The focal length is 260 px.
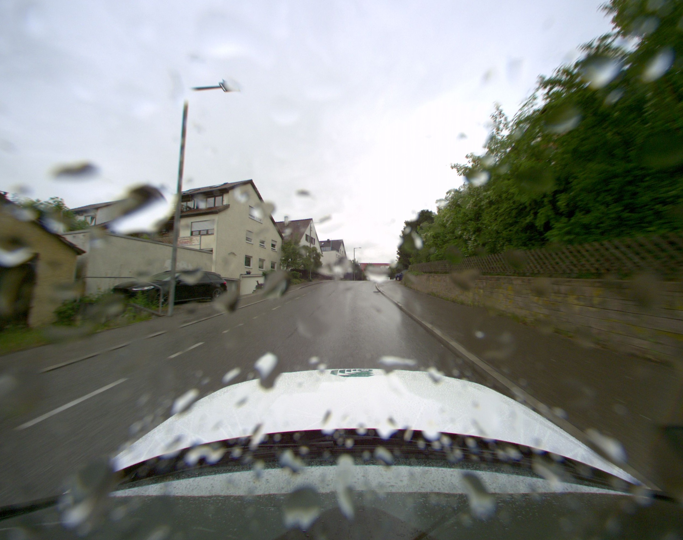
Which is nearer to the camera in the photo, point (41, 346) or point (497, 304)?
point (41, 346)

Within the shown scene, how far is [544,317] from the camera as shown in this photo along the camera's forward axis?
5.82 meters

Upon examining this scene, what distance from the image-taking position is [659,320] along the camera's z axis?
362 cm

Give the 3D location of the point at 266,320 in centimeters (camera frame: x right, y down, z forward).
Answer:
(-239, 159, 838)

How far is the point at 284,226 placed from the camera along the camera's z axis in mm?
48869

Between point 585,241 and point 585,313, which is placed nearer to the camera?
point 585,313

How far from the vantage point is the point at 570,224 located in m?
6.48

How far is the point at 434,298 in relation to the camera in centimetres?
1283

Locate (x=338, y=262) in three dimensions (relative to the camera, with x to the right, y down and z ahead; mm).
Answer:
(-822, -1677, 61446)

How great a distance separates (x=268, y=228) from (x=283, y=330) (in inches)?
1032

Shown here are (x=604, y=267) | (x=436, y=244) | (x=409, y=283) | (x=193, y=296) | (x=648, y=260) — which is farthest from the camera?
(x=409, y=283)

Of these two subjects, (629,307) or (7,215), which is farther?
(7,215)

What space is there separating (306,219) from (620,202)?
152 ft

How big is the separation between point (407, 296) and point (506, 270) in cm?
629

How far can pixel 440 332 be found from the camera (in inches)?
242

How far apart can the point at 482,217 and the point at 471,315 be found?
4177 mm

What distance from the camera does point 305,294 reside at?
1732 cm

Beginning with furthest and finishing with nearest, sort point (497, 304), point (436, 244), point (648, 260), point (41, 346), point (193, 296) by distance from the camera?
point (436, 244), point (193, 296), point (497, 304), point (41, 346), point (648, 260)

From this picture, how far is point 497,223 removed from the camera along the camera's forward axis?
30.2 feet

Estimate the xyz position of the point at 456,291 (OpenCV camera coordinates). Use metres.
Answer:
(4.93, 0.89, 10.97)

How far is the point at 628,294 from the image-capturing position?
4.07 m

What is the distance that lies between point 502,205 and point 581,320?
4.61m

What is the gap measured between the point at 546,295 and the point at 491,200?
486 cm
